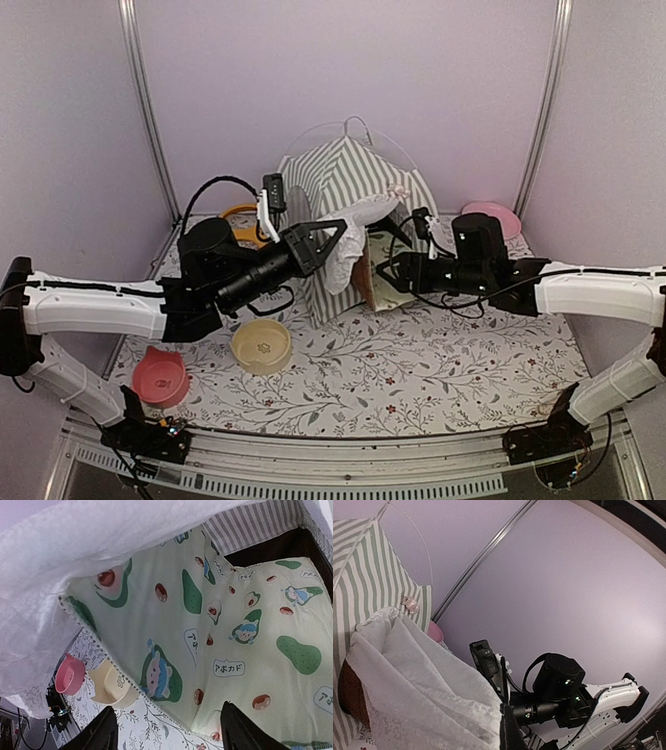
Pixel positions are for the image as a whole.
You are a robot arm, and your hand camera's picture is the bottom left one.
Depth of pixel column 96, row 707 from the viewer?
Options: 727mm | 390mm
390mm
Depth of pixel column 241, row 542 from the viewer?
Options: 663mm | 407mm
407mm
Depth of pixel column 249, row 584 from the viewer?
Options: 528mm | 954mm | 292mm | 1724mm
292mm
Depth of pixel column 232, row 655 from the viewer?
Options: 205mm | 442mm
205mm
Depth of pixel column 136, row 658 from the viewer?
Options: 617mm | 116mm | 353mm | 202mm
116mm
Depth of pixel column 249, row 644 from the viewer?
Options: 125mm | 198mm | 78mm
198mm
